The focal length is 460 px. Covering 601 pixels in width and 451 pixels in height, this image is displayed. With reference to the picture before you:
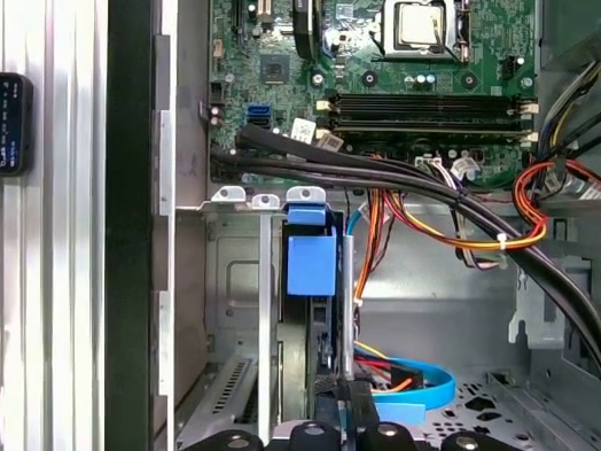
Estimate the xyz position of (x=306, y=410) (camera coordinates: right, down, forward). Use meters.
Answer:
(0.003, 0.083, 0.204)

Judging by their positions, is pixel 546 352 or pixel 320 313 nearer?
pixel 320 313

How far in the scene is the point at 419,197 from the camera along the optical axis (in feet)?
1.150

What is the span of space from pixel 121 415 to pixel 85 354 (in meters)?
0.208

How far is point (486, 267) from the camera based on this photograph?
0.309 m

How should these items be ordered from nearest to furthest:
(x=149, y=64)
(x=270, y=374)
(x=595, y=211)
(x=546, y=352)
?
(x=149, y=64), (x=270, y=374), (x=595, y=211), (x=546, y=352)

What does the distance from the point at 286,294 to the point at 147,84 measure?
4.17 inches

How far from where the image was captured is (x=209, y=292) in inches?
14.00

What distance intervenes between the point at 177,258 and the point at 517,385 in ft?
0.881

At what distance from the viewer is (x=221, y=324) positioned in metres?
0.356

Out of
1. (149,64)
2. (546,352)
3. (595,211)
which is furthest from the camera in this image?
(546,352)

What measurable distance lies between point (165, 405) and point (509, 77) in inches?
12.25

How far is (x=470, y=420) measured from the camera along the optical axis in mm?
279

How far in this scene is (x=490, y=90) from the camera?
0.333m

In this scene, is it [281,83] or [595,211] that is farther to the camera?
[281,83]

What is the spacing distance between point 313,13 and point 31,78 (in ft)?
0.787

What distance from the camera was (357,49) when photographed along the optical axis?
1.101 feet

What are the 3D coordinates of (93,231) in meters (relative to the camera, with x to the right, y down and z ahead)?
(-0.165, 0.005, 0.365)

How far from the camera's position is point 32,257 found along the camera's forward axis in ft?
1.207

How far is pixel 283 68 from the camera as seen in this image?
1.109ft

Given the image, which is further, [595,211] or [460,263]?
[460,263]

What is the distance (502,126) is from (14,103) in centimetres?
36.9

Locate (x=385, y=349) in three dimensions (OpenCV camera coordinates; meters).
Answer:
(0.067, 0.097, 0.355)
